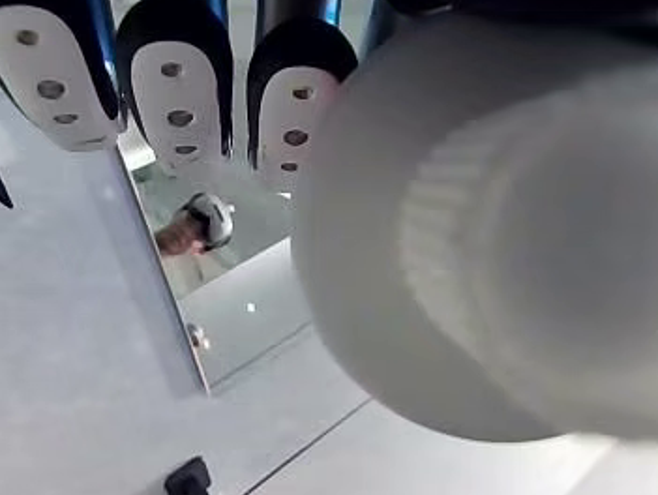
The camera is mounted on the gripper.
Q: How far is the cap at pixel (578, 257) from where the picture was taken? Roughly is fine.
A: 6 cm
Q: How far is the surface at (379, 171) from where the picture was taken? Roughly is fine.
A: 8 cm
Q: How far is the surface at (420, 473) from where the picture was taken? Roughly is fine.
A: 117 cm
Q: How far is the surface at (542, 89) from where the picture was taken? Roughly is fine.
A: 6 cm
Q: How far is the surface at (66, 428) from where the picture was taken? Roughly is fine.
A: 62 cm
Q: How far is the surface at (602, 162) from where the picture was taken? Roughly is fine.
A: 6 cm
